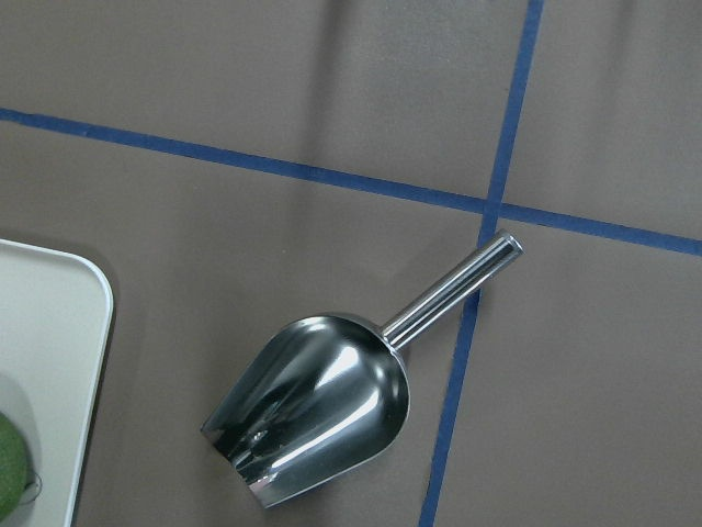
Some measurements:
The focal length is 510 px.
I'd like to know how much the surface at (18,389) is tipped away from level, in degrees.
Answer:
0
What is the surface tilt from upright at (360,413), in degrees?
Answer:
83
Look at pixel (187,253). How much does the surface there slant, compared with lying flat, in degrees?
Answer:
0
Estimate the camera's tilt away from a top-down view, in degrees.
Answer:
4
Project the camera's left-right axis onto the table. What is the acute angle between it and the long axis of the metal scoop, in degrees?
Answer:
43
